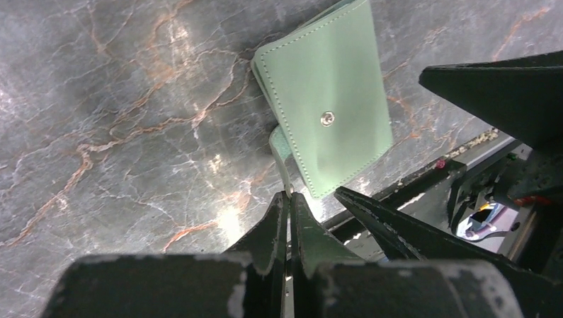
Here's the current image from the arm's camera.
Is it the case that the spot at column 513, row 284 is closer to the camera than the spot at column 241, row 41?
yes

I want the one farther from the camera, the spot at column 52, row 257 or the spot at column 433, row 30.
the spot at column 433, row 30

Please report the distance between the lens and the spot at column 312, row 240. No need to be exact.
9 centimeters

Checking: how far is the spot at column 388, row 202 from my camera right now? No need to be exact.
29 centimeters

how far away is the spot at column 241, row 41 from the spot at column 312, row 240
No need to be exact.
11 centimeters

